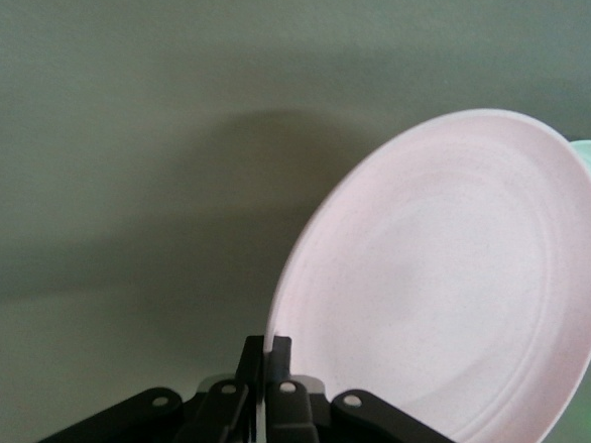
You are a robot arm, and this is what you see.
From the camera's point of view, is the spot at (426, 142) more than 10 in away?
Nope

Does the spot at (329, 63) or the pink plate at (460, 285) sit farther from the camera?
The spot at (329, 63)

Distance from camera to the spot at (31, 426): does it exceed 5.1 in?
Yep

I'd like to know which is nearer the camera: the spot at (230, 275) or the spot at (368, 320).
The spot at (368, 320)

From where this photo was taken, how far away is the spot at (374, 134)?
10.7 in

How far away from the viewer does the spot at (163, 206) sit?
9.8 in

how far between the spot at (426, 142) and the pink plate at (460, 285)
3.1 in

